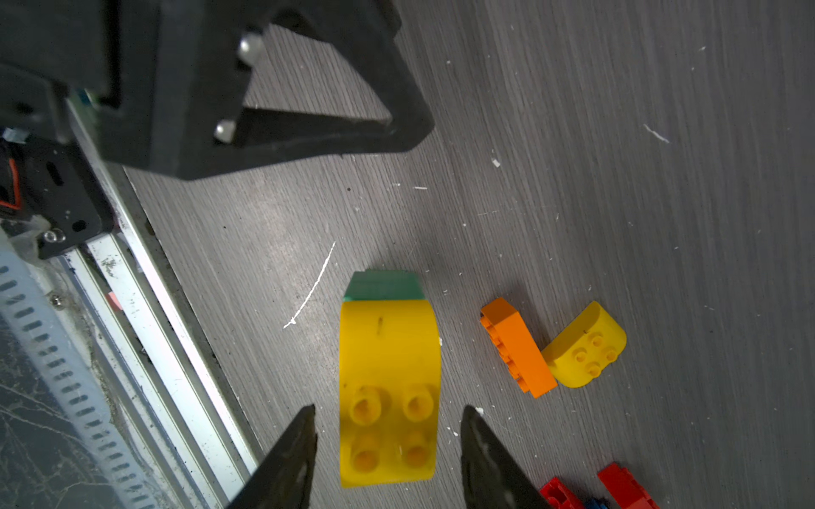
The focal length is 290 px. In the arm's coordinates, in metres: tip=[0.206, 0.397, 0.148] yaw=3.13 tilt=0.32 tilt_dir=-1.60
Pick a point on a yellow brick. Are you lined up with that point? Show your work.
Yellow brick: pixel (389, 331)
Going straight down, the gripper lands at: (395, 419)
Gap right in the image: about -0.002 m
Gap up in the image: about 0.028 m
Image right, in the arm's axes = (cos(yaw), sin(yaw)) = (cos(3.13), sin(3.13)) = (-1.000, 0.012)
Image up, in the arm's axes = (-sin(yaw), cos(yaw)) = (-0.012, -1.000)
Move = gap right * image right + gap up * image up = -0.002 * (-1.000, 0.012) + 0.028 * (-0.012, -1.000) = (0.002, -0.028) m
Target = tip + move = (0.206, 0.397) + (0.002, -0.028) = (0.208, 0.369) m
Distance to move = sqrt(0.002^2 + (-0.028)^2) = 0.028 m
Lined up (within 0.02 m)? 0.028 >= 0.02, so no
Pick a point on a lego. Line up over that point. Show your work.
Lego: pixel (590, 343)
Going straight down, the gripper lands at: (395, 419)
Gap right in the image: about 0.145 m
Gap up in the image: about -0.024 m, after correcting for the viewing angle (in raw pixels, the point is above the landing spot)
Image right, in the arm's axes = (cos(yaw), sin(yaw)) = (cos(3.13), sin(3.13)) = (-1.000, 0.012)
Image up, in the arm's axes = (-sin(yaw), cos(yaw)) = (-0.012, -1.000)
Move = gap right * image right + gap up * image up = 0.145 * (-1.000, 0.012) + (-0.024) * (-0.012, -1.000) = (-0.145, 0.026) m
Target = tip + move = (0.206, 0.397) + (-0.145, 0.026) = (0.061, 0.423) m
Distance to move = sqrt((-0.145)^2 + 0.026^2) = 0.147 m
Lined up before the move (within 0.02 m)? 0.147 >= 0.02, so no
